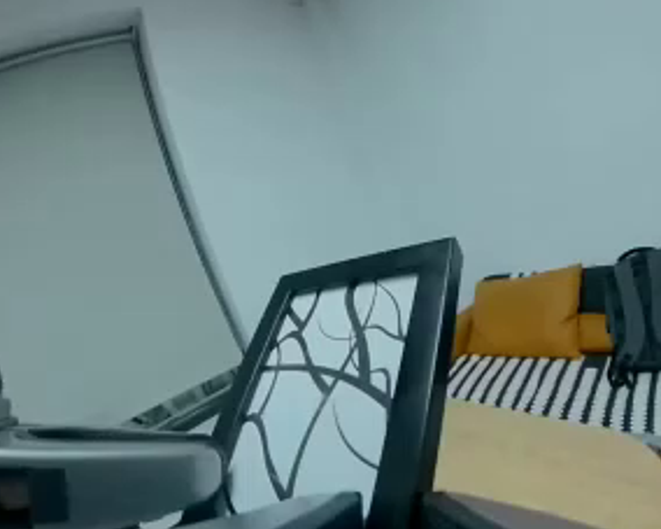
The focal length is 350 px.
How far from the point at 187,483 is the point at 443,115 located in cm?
177.8

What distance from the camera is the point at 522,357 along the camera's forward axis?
1239 millimetres

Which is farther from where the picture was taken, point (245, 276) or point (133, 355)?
point (245, 276)

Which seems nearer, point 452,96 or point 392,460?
point 392,460

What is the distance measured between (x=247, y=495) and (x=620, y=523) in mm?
706

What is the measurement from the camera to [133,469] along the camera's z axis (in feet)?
0.35

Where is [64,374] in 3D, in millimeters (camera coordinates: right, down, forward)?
(-1191, 428, 1350)

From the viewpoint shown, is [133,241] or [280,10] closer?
[133,241]

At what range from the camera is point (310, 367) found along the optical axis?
0.481 feet

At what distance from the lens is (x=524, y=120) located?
50.81 inches

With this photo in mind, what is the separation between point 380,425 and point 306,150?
2056 mm

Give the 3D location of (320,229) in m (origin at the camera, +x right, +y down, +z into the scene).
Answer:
(-0.061, -0.203, 2.061)

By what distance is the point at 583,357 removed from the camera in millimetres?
1049

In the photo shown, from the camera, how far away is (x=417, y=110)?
1.70 m

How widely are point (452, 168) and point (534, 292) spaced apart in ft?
2.37

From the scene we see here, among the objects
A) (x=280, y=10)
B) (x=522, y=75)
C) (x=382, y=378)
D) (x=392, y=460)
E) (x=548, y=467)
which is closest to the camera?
(x=392, y=460)

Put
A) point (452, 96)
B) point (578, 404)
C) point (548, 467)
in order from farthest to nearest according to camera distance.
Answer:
point (452, 96) → point (578, 404) → point (548, 467)

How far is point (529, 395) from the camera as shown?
997 mm

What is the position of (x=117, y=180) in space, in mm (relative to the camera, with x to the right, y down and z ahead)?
(-993, -410, 1576)

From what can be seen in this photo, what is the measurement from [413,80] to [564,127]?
78.9 cm

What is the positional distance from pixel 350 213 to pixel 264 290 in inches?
28.42

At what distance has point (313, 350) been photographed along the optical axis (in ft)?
0.50

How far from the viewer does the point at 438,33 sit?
147.6 centimetres
